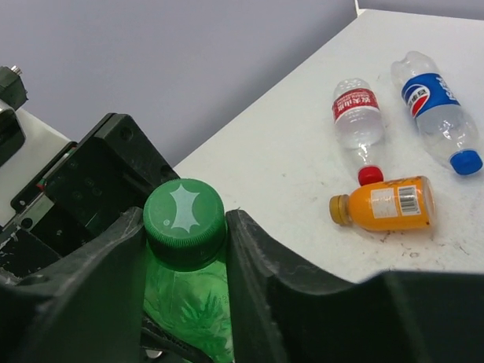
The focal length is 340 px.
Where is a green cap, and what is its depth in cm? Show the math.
Location: (183, 209)
Opposite edges: (178, 179), (193, 270)
Size in the image = √((193 − 178)² + (270 − 179)²) = 92 px
True size ≈ 3.3 cm
Distance from the camera = focal length × true size / size in the image = 340 × 3.3 / 92 = 12.2 cm
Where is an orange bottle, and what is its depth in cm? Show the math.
Location: (389, 205)
Opposite edges: (378, 182), (385, 230)
Size in the image = √((385 − 378)² + (230 − 182)²) = 49 px
True size ≈ 6.0 cm
Distance from the camera = focal length × true size / size in the image = 340 × 6.0 / 49 = 41.6 cm
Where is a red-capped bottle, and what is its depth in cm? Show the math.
Location: (357, 115)
Opposite edges: (336, 136), (383, 126)
Size in the image = √((383 − 336)² + (136 − 126)²) = 48 px
True size ≈ 7.0 cm
Distance from the camera = focal length × true size / size in the image = 340 × 7.0 / 48 = 49.6 cm
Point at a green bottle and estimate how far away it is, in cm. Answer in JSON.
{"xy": [185, 302], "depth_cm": 14.9}
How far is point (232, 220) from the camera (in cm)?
12.6
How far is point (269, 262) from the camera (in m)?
0.086
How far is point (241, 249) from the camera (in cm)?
10.0
